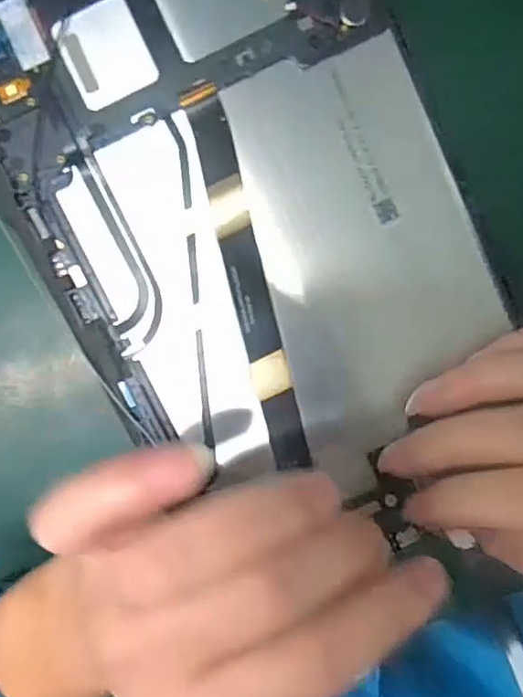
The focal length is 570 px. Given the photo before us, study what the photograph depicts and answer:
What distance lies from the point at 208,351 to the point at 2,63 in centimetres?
12.3

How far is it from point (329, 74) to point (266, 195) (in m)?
0.048

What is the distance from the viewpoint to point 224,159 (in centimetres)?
21.1

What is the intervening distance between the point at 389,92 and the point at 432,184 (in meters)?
0.036

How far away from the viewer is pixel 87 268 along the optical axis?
8.37 inches

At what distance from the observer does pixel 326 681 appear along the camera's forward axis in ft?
0.417

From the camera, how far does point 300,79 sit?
0.697 feet

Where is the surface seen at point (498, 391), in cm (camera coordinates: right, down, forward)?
(7.9, 1.5, 18.9)

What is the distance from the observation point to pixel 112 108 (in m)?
0.211

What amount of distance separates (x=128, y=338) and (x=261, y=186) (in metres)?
0.075

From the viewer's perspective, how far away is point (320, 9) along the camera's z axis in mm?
210

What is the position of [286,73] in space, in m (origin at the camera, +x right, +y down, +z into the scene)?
(0.009, -0.098, 0.212)

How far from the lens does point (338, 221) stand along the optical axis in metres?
0.220

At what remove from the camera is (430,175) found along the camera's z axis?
21.6 centimetres

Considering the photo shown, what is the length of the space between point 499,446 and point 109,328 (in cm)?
14.2

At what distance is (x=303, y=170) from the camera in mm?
217

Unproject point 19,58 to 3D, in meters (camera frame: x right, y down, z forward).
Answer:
(-0.085, -0.101, 0.208)

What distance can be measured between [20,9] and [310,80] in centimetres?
10.4
